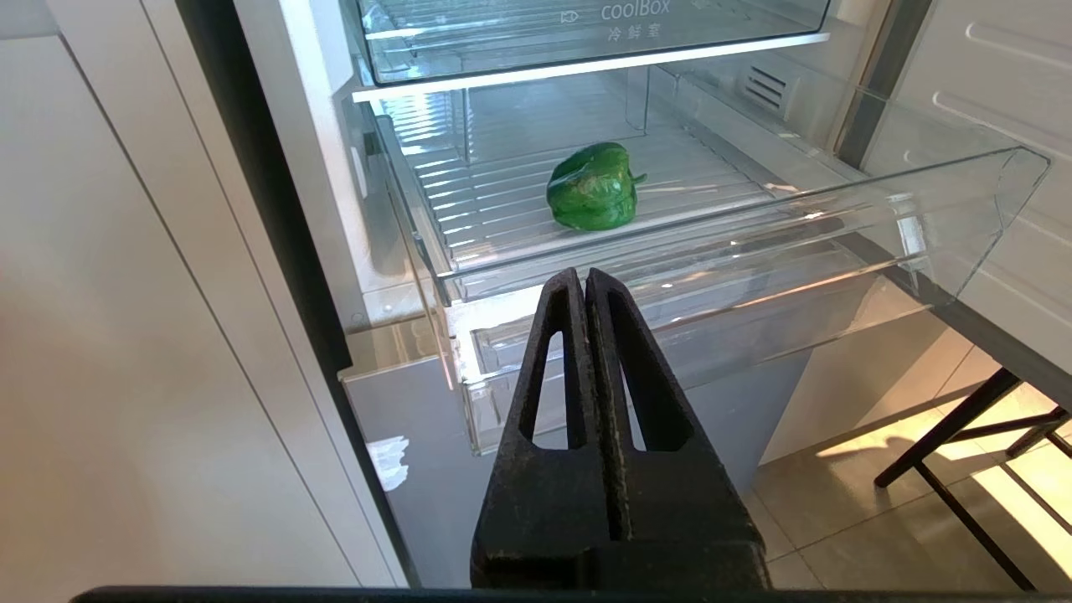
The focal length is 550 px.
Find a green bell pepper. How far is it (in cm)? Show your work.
Location: (593, 186)
Edge pixels: (551, 209), (632, 174)
Size in pixels = sqrt((632 - 551)^2 + (209 - 174)^2) = 88 px
Real size ≈ 8.3 cm
Distance from the camera = focal length * real size / size in pixels = 550 * 8.3 / 88 = 51.9 cm
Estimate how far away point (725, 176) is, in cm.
65.3
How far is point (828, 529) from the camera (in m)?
1.178
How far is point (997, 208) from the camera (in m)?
0.443
